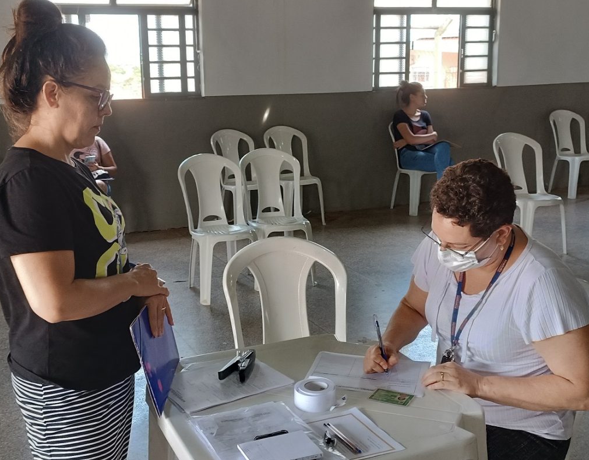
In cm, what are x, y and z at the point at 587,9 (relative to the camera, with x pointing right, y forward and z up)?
(347, 758, 261)

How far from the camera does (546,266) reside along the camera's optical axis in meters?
1.62

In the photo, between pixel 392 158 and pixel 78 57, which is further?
pixel 392 158

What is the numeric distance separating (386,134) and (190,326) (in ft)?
12.8

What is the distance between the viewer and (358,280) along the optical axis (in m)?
4.55

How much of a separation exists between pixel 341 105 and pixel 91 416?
5605mm

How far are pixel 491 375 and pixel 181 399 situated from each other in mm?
797

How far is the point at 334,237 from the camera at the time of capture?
5.74 meters

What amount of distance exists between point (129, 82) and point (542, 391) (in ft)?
16.7

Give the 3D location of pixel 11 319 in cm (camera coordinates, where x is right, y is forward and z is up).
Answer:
(-62, 142, -20)

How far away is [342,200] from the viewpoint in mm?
6945

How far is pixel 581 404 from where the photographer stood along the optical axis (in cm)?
156

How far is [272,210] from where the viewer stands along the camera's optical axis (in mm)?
5554

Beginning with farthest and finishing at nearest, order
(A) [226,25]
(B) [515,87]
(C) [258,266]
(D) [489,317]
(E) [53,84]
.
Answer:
(B) [515,87] → (A) [226,25] → (C) [258,266] → (D) [489,317] → (E) [53,84]

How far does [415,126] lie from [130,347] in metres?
5.50

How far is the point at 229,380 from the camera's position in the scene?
5.32 ft

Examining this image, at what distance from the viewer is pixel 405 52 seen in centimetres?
696

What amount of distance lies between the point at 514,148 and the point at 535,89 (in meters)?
2.42

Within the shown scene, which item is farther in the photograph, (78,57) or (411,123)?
(411,123)

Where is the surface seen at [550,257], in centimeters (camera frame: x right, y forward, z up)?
(66, 166, -7)

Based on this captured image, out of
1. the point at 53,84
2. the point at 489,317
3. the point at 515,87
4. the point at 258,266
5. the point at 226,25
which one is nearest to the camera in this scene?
the point at 53,84

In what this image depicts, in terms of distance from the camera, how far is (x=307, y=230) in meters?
4.46

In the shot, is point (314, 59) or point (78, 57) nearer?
point (78, 57)
